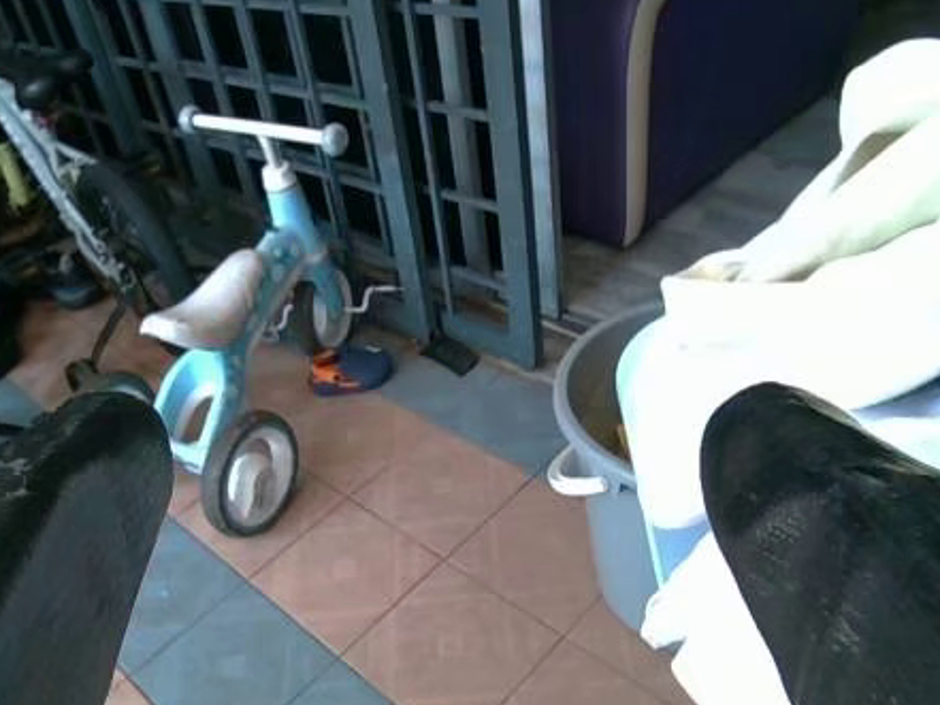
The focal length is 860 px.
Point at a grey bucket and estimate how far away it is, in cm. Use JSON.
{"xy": [587, 469], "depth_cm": 83.3}
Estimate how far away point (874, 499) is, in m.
0.07
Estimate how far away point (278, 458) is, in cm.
116.1
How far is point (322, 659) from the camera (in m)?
1.01
